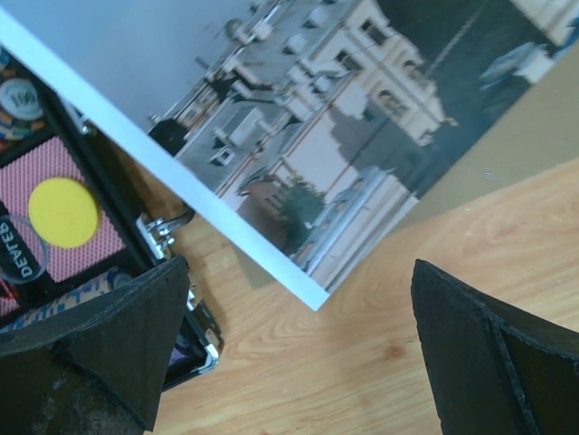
Question: Determine whether the spot at (304, 298) is positioned at a distance of less than 0.5 meters from the camera.
Answer: yes

Question: Measure how far the spot at (149, 333) and the spot at (304, 298) are from each other.
Answer: 0.186 meters

Question: What depth would a depth sensor at the camera report for the spot at (481, 185)?
Answer: 0.275 meters

Question: How far is the spot at (175, 368) away from the spot at (149, 135)?
Answer: 0.164 meters

